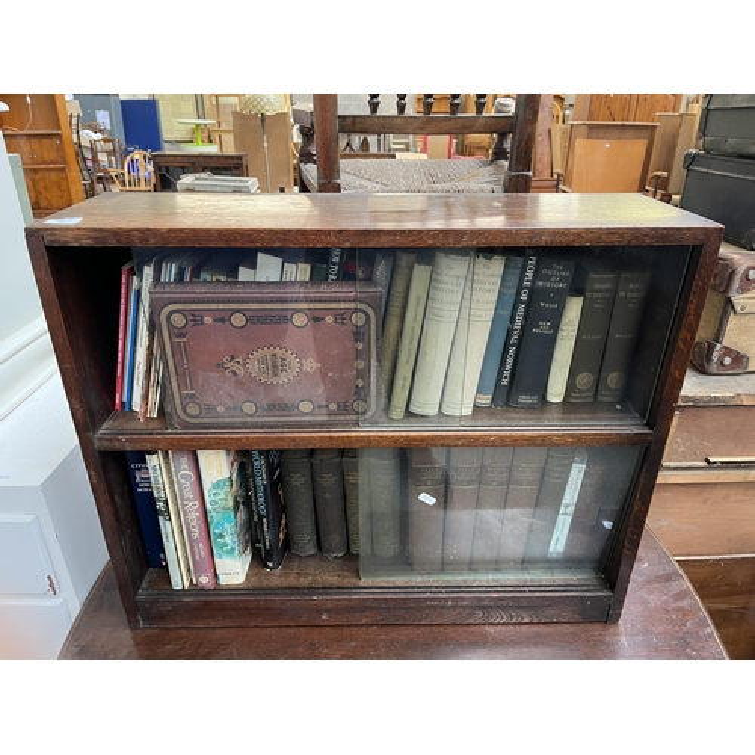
Q: Compared to the gilt tooled book cover at pixel [266, 351], how much farther from the lens is the point at [754, 277]? A rough figure will do.
A: roughly 0.3 m
Q: Which of the point at [505, 627] or the point at [2, 286] is the shorter distance from the camera?
A: the point at [505, 627]
Q: Depth to the point at [441, 349], please. A rough figure will do.
A: roughly 1.1 m
Q: how far away is the point at [2, 286] from the gilt tooled book cover at pixel [266, 351]
A rough figure will do.
A: roughly 0.7 m
